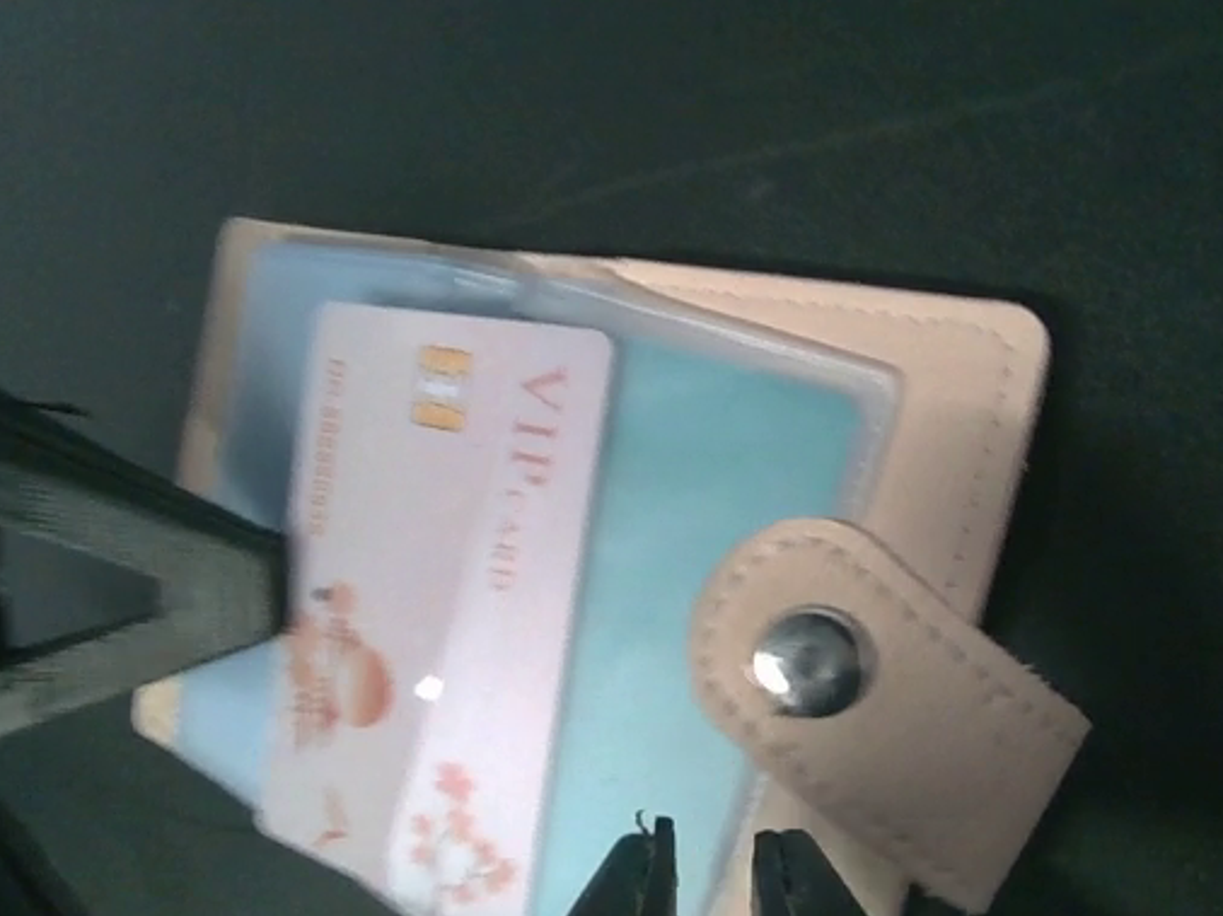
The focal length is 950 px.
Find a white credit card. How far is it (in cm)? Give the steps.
Pixel: (445, 458)
Edges: (380, 890), (468, 317)
Span in the image = √((468 - 380)² + (890 - 317)²) = 580 px
True span ≈ 8.7 cm
Distance = focal length · true span / span in the image = 950 · 8.7 / 580 = 14.2 cm
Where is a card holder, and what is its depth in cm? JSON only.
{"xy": [880, 409], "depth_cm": 10.7}
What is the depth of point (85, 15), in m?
0.240
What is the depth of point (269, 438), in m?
0.169
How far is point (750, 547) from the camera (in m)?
0.112
